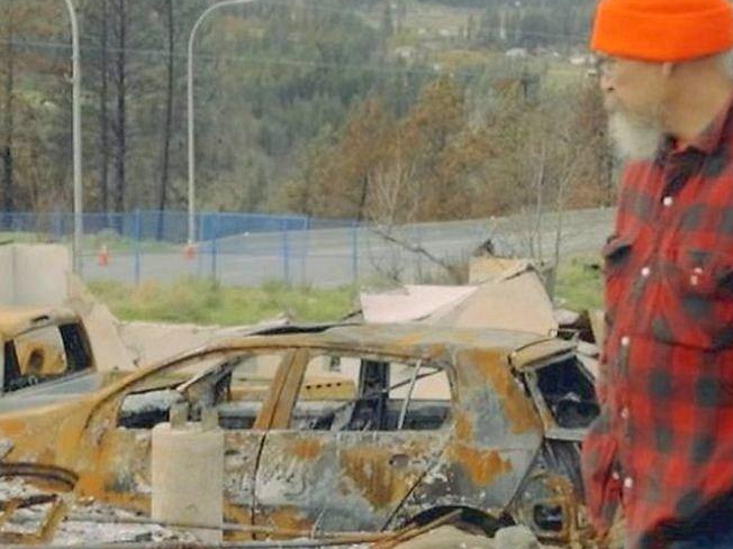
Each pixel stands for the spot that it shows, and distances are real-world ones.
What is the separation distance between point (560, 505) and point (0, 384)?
4622 millimetres

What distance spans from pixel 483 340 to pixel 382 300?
822 cm

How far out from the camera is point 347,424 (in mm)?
10118

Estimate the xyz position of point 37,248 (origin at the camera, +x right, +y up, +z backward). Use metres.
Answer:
(-4.24, 0.33, -23.97)

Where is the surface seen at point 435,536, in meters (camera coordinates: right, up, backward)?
(0.27, -1.03, -7.31)

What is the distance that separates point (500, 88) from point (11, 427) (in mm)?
60392

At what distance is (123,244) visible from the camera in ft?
167

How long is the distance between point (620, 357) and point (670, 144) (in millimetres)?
418

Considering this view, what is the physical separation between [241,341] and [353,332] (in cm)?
57

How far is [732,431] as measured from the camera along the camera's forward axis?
3396 millimetres

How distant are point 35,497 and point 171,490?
2.22ft

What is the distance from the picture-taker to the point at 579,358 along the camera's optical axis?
31.5 ft

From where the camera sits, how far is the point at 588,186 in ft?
139

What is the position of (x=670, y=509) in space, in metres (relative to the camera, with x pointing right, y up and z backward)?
(0.56, -0.44, -3.46)

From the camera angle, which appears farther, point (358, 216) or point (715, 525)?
point (358, 216)

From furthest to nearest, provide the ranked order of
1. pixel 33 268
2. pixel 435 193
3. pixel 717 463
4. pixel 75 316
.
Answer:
pixel 435 193
pixel 33 268
pixel 75 316
pixel 717 463

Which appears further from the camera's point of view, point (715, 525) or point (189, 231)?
point (189, 231)

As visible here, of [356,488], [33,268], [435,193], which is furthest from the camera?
[435,193]

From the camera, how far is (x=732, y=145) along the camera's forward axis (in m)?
3.43

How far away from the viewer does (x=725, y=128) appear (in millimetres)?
3447

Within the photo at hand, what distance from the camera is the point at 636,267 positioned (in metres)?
3.57

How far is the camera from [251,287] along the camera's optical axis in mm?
40496

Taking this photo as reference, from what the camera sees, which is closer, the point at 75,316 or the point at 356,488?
the point at 356,488
